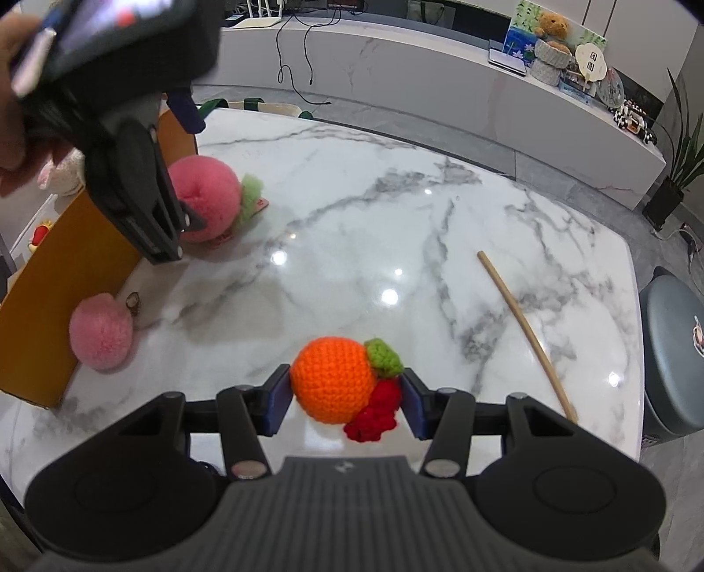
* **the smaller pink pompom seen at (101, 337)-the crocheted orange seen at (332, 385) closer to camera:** crocheted orange
